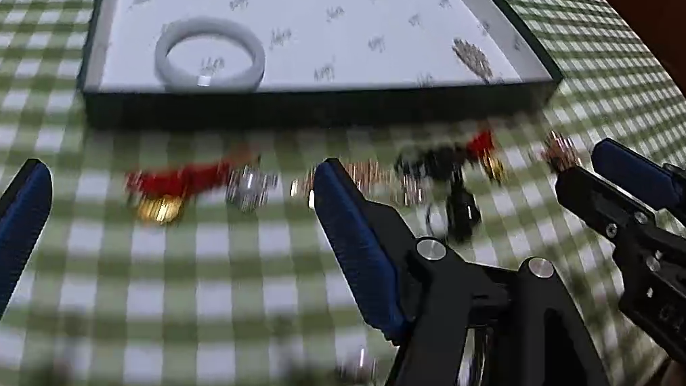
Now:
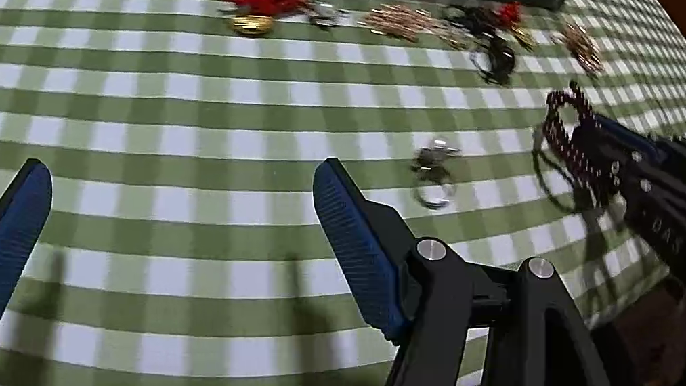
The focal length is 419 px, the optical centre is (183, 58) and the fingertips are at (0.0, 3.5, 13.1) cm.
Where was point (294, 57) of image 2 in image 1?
[208, 248]
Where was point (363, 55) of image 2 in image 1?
[291, 239]
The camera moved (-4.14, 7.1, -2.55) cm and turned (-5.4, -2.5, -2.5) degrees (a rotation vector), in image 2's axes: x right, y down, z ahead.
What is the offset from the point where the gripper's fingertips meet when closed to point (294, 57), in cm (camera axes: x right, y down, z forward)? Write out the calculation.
Same point in image 1: (208, 248)
Lens distortion: too large to triangulate
Depth by eye ≈ 20.5 cm
Right of the camera ≈ 5.6 cm
Down from the camera ≈ -0.1 cm
Offset = (right, down, depth) - fingertips = (5.6, -0.1, 20.5) - (0.0, 3.5, 13.1) = (5.6, -3.6, 7.4) cm
Would closing now pinch that exact spot? no
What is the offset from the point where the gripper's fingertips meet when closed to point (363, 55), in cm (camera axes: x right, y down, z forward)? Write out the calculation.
Same point in image 1: (291, 239)
Lens distortion: too large to triangulate
Depth by eye ≈ 20.7 cm
Right of the camera ≈ 9.5 cm
Down from the camera ≈ -0.2 cm
Offset = (right, down, depth) - fingertips = (9.5, -0.2, 20.7) - (0.0, 3.5, 13.1) = (9.5, -3.7, 7.6) cm
Would closing now pinch that exact spot? no
